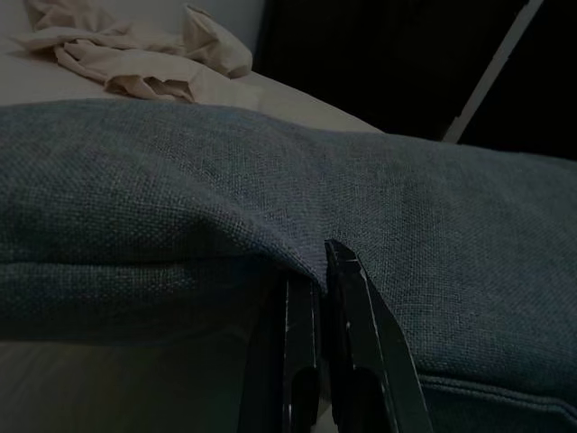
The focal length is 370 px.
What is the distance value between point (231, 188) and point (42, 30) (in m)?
0.85

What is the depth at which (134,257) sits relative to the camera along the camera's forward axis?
72mm

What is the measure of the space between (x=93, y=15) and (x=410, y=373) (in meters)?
1.04

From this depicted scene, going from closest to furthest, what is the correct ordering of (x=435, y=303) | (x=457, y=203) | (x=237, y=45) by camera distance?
(x=435, y=303)
(x=457, y=203)
(x=237, y=45)

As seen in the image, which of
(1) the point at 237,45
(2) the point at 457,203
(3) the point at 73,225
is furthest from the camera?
(1) the point at 237,45

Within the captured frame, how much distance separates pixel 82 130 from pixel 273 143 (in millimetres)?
52

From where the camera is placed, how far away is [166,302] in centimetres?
7.8

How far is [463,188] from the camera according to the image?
0.466 feet

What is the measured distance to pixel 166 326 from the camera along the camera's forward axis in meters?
0.09

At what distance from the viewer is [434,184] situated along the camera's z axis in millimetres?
139

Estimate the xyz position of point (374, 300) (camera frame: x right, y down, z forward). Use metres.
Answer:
(0.018, 0.018, 0.078)

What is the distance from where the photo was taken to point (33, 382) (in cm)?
21.8

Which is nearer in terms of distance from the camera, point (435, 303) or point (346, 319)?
point (346, 319)

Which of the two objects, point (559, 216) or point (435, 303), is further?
point (559, 216)

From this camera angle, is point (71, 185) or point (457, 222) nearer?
point (71, 185)

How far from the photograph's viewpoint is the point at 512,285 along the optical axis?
0.366ft

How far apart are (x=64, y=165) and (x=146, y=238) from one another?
23 mm

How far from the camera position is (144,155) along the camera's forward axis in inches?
3.35

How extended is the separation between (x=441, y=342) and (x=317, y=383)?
0.145 feet

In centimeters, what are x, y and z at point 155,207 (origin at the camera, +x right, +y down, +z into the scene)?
(-2.6, -0.1, 7.1)

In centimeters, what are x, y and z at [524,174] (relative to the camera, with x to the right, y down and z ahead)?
(10.3, -1.8, 16.2)

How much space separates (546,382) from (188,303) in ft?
0.31

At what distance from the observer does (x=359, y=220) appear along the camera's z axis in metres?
0.12
